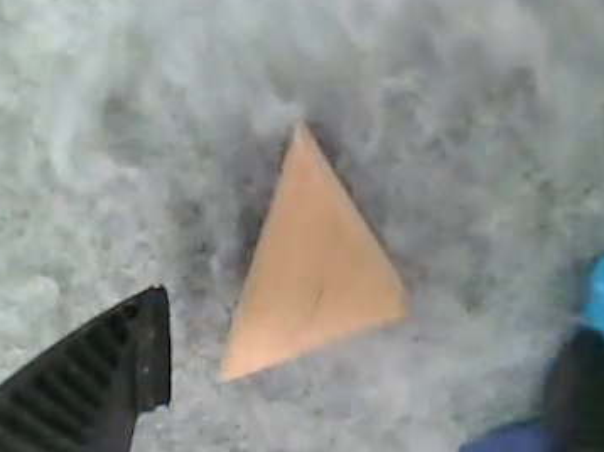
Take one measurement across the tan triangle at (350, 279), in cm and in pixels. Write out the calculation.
True span ≈ 2.5 cm
Edges: (256, 249), (406, 297)
Span in the image = √((406 − 256)² + (297 − 249)²) = 157 px
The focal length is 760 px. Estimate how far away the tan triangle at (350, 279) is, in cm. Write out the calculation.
Depth = focal length × true span / span in the image = 760 × 2.5 / 157 = 12.1 cm
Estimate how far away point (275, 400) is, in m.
0.140
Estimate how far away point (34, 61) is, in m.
0.107
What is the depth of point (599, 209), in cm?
11.6
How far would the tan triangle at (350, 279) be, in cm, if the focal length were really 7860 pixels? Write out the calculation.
Depth = focal length × true span / span in the image = 7860 × 2.5 / 157 = 125.2 cm
